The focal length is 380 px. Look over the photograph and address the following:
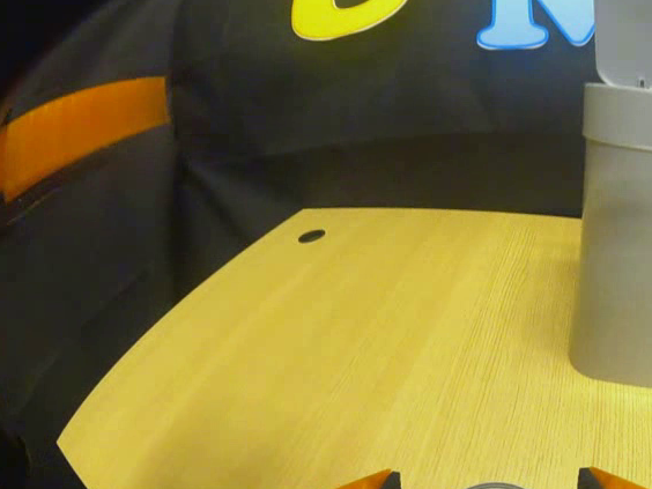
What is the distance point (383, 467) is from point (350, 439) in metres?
0.044

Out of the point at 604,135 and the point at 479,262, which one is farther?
the point at 479,262

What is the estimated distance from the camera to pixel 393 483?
0.118 meters

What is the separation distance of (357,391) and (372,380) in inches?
0.76

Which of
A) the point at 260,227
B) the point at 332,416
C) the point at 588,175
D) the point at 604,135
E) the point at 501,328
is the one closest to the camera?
the point at 604,135

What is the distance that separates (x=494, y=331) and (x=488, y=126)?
38.8cm

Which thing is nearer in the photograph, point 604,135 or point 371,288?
point 604,135

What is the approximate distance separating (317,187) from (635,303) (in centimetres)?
68.0

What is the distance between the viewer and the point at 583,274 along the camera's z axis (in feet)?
0.744

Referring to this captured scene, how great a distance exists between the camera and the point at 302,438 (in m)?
0.294

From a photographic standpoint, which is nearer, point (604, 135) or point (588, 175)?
point (604, 135)

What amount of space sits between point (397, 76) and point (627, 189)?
1.659 ft

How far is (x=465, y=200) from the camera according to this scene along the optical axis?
628 millimetres

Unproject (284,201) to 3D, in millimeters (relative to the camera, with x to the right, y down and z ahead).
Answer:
(-102, -113, 860)

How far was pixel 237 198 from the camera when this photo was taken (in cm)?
85.6

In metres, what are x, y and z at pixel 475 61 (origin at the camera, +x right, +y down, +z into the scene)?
(0.188, -0.341, 0.488)

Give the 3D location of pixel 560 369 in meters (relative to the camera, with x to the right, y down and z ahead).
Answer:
(0.207, 0.127, 0.262)

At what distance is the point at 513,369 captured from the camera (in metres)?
0.282

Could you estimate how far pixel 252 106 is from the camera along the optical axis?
2.479 feet

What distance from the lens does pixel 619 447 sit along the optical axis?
16.5 centimetres

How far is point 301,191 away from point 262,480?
26.17 inches

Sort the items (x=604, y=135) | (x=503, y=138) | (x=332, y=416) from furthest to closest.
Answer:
(x=503, y=138) > (x=332, y=416) > (x=604, y=135)

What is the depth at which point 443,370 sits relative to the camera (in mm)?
312
